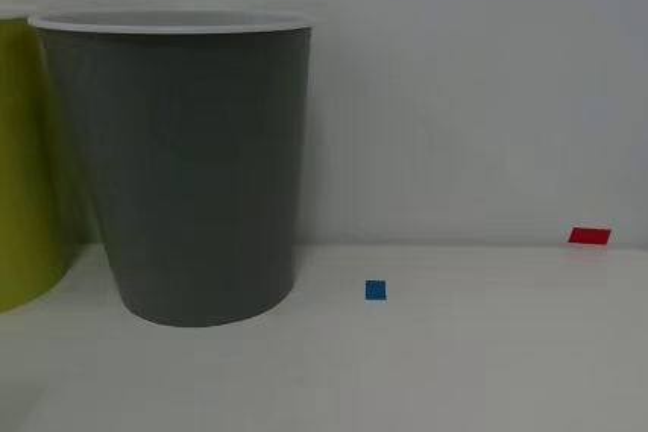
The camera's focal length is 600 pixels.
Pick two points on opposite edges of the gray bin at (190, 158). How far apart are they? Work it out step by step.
Physical size ≈ 27.8 cm
Edges: (167, 323), (170, 12)
Size in pixels = √((170 − 167)² + (323 − 12)²) = 311 px
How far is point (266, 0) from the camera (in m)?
0.536
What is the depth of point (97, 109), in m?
0.394
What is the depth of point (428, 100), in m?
0.585
